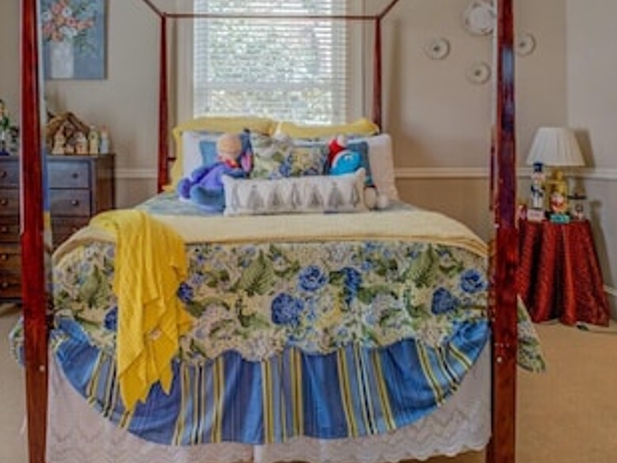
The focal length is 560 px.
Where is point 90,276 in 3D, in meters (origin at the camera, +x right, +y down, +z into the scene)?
(-0.67, 0.13, 1.71)

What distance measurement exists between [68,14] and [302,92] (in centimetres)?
168

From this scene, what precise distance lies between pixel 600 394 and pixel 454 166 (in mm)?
1801

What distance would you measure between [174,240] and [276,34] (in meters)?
2.45

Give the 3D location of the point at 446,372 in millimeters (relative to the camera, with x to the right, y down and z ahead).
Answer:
(426, 430, 1858)

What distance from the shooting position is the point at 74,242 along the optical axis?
1.73 m

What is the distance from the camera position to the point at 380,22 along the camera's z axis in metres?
3.71

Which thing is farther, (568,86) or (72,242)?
(568,86)

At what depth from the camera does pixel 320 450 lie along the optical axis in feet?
6.12

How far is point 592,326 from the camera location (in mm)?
3565

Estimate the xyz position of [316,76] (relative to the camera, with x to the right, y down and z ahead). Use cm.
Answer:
(5, -108, 381)

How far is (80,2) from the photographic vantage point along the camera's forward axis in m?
3.58

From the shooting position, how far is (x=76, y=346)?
1.73 metres

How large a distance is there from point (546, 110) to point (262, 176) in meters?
2.33

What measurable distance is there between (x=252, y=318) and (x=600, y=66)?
3024 millimetres

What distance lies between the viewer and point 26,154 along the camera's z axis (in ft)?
5.24

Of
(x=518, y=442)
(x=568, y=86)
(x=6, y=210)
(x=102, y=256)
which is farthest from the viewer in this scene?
(x=568, y=86)

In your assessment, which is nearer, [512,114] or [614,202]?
[512,114]

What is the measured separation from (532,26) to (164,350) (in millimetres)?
3475

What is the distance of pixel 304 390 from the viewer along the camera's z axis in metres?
1.83

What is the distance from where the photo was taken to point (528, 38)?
12.8ft

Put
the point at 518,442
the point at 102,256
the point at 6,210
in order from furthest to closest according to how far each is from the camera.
1. the point at 6,210
2. the point at 518,442
3. the point at 102,256
